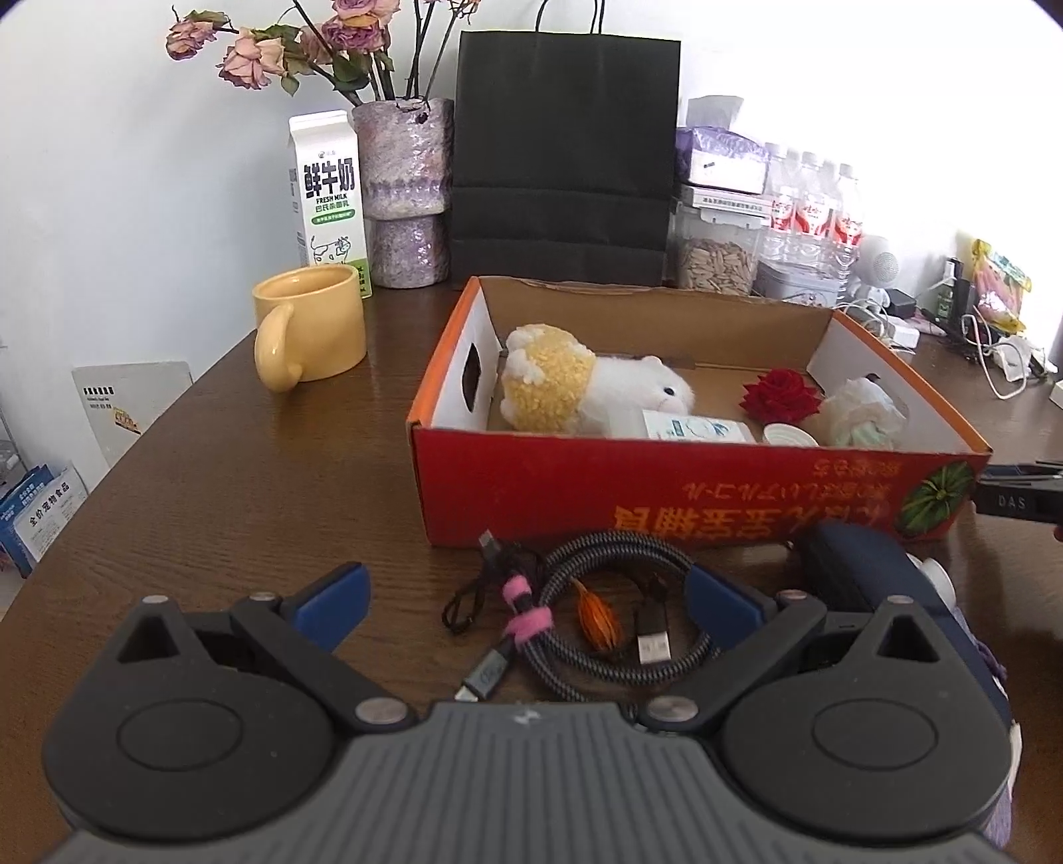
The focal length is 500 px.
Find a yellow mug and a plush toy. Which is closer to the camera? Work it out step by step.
Yellow mug: at (307, 310), depth ≈ 35.0 cm
Plush toy: at (555, 385), depth ≈ 28.4 cm
Comparison: 28.4 < 35.0
Closer to the camera: plush toy
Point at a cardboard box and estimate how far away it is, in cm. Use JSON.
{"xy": [482, 475], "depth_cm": 21.0}
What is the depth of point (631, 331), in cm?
40.4
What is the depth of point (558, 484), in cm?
21.0
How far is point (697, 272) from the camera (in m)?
0.551
